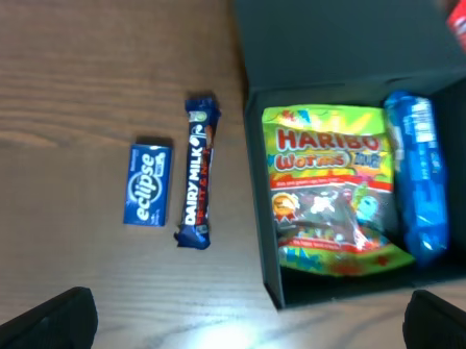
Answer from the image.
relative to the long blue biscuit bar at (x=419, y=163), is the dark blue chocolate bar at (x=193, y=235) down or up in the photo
down

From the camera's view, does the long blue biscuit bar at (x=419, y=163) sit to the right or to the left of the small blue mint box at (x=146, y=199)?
right

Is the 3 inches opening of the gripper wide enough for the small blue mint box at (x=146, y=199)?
Yes

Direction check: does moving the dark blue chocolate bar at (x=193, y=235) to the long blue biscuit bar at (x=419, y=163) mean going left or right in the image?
right

